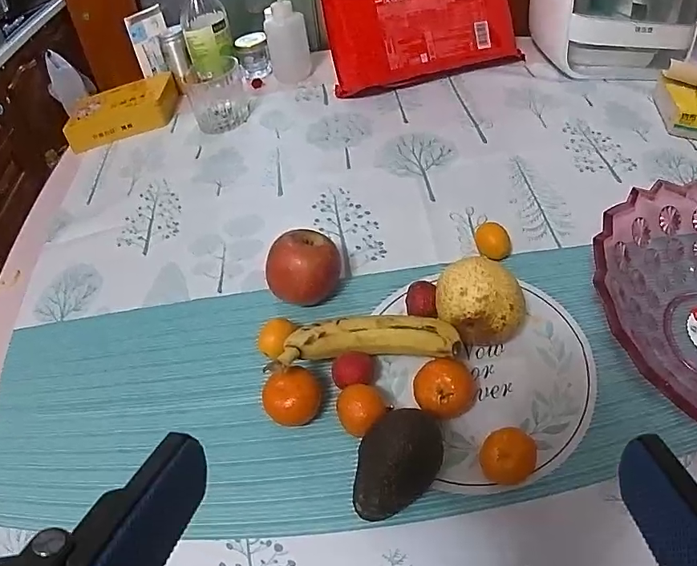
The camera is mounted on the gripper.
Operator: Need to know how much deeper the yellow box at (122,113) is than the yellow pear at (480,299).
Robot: 321 millimeters.
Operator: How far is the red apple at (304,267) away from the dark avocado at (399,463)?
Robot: 185 millimeters.
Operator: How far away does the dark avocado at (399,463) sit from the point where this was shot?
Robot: 294 millimeters.
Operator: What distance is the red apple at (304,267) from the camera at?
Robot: 410 millimeters.
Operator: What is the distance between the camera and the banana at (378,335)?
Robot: 380 millimeters.
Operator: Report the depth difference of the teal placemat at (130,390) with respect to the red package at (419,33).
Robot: -196 millimeters.
